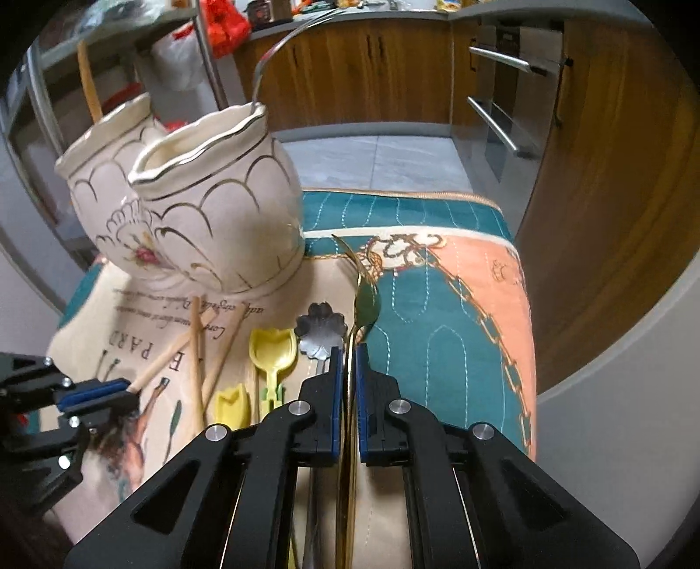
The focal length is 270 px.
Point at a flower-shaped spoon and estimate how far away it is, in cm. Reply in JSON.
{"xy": [321, 328], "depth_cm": 13.4}
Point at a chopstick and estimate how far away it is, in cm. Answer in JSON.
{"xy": [174, 350], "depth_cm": 14.2}
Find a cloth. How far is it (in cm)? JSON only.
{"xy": [437, 328], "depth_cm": 13.3}
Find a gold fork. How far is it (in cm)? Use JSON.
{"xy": [365, 298], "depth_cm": 14.5}
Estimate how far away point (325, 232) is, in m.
0.18
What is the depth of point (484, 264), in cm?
15.1
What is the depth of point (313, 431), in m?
0.07
